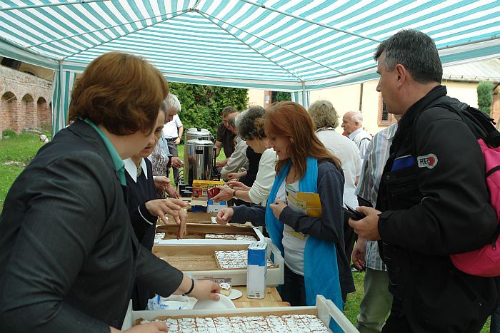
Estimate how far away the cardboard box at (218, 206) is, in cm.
355.9
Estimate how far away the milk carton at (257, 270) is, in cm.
195.6
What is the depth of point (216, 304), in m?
1.58
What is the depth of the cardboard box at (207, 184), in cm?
368.4
